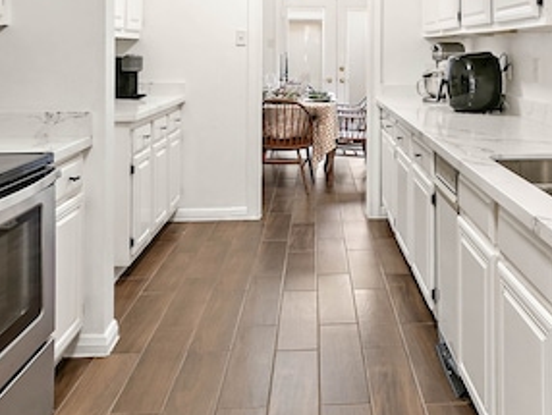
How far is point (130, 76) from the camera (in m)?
4.63
